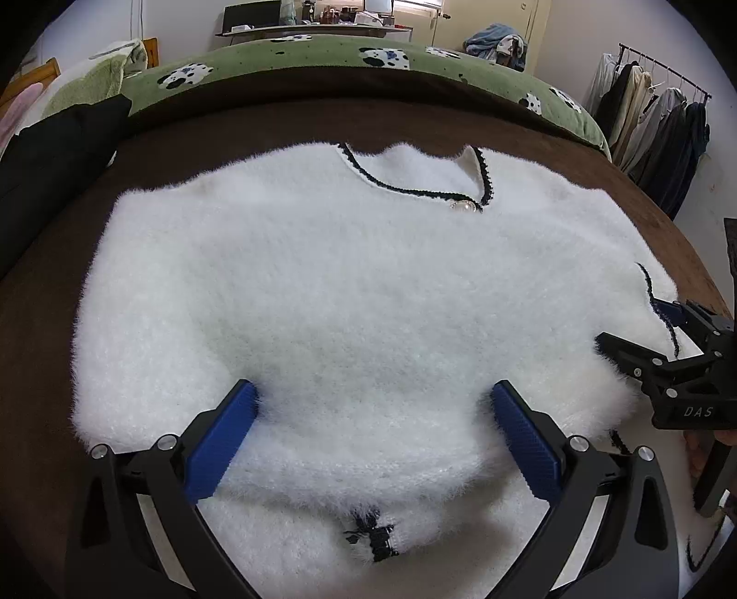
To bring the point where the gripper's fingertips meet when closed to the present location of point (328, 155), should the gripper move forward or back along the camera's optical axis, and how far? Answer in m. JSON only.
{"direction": "forward", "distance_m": 0.094}

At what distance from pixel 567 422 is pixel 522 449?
0.050m

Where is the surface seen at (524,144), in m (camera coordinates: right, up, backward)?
(0.290, 0.301, -0.412)

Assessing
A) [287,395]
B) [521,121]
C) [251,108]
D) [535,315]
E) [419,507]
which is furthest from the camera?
[521,121]

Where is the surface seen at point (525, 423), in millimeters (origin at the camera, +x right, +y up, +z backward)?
(52, -40, -79)

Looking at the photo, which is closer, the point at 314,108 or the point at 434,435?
the point at 434,435

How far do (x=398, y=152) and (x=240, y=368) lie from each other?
0.243 m

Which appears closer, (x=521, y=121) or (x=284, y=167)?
(x=284, y=167)

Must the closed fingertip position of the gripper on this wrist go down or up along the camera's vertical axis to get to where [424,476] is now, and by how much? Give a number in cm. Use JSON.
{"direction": "down", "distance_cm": 2.6}

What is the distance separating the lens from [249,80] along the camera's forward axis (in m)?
0.350

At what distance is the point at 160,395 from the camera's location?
0.091 metres

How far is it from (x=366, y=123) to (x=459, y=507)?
1.395ft

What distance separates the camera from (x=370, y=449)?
0.091 m

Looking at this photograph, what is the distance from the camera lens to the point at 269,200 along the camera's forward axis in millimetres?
179

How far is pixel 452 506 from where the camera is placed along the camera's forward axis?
80 mm

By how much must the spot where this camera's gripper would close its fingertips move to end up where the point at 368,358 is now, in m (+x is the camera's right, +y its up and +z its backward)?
(0.000, 0.014, 0.021)

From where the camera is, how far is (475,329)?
120 millimetres

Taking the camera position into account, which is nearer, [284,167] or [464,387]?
[464,387]

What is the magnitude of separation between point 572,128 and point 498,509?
904 millimetres

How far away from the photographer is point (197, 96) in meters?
0.337

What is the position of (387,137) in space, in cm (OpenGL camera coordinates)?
(2.2, 21.4, -31.5)

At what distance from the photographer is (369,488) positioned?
8.1cm

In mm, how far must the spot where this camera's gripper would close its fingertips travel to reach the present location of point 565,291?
123

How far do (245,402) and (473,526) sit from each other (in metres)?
0.097

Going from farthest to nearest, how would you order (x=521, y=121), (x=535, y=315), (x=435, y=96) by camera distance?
(x=521, y=121), (x=435, y=96), (x=535, y=315)

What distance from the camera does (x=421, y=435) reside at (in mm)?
96

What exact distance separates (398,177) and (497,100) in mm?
498
